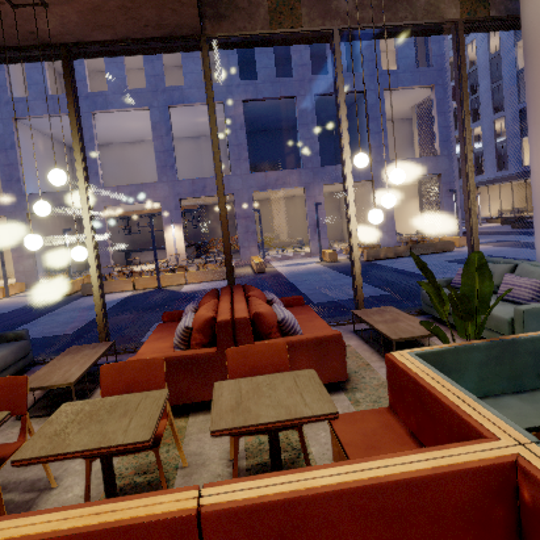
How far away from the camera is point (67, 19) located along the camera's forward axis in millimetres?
5273

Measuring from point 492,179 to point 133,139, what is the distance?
123 feet

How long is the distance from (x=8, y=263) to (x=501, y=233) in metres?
33.4

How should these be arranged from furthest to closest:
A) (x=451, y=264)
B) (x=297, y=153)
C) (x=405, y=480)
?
(x=297, y=153), (x=451, y=264), (x=405, y=480)

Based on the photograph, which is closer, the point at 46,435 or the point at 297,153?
the point at 46,435

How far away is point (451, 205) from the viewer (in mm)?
24287

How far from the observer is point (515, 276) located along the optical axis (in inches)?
203

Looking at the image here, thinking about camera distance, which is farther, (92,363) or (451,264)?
(451,264)

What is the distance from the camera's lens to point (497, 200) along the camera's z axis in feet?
161

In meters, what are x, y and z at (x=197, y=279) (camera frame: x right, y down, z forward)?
(-2.97, 0.34, 17.38)

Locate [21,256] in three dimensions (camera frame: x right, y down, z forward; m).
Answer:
(-13.16, -0.75, 22.35)

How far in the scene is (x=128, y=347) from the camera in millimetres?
6558

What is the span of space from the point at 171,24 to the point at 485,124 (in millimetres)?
48500

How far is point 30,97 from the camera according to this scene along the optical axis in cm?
2157

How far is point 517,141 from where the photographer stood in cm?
4082

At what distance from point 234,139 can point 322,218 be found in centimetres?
655

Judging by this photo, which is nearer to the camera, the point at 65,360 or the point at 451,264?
the point at 65,360

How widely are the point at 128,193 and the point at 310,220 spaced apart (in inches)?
397

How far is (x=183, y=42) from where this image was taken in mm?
6146

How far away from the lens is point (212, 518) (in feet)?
4.72

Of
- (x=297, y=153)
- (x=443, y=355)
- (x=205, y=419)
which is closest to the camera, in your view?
(x=443, y=355)

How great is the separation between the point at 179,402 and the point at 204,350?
0.54 m

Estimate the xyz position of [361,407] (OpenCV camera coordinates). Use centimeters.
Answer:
(83, 123, 383)
